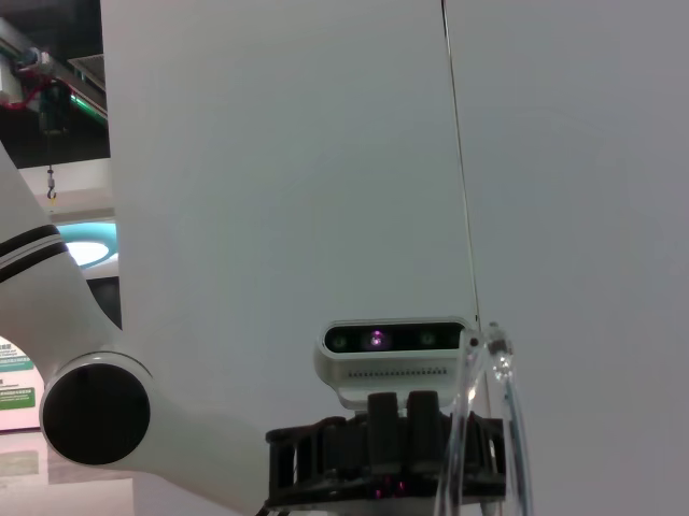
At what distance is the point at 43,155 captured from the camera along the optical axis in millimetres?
3392

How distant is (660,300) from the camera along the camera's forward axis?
0.674 metres

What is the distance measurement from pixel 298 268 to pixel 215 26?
30.8 centimetres

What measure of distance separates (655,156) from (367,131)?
1.002ft

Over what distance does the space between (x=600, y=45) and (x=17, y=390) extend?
12.860 feet

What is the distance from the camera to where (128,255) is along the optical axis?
742 mm

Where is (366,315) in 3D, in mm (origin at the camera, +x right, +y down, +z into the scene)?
(16, 61, 707)

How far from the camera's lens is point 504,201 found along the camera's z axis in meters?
0.708

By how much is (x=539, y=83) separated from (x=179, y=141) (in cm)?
41.1

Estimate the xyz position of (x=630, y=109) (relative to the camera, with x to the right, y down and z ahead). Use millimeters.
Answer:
(295, -160, 698)

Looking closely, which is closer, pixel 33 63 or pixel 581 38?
pixel 581 38

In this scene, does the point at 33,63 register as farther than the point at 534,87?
Yes

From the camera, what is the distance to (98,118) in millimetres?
3380

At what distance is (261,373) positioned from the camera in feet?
2.327

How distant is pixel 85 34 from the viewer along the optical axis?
116.43 inches

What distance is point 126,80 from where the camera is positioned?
2.563 feet

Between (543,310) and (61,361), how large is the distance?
18.93 inches

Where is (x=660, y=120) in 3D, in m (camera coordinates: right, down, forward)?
(0.324, -0.146, 0.692)

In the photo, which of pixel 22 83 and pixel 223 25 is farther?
pixel 22 83

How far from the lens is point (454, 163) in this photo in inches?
28.33

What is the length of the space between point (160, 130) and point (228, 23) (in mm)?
151
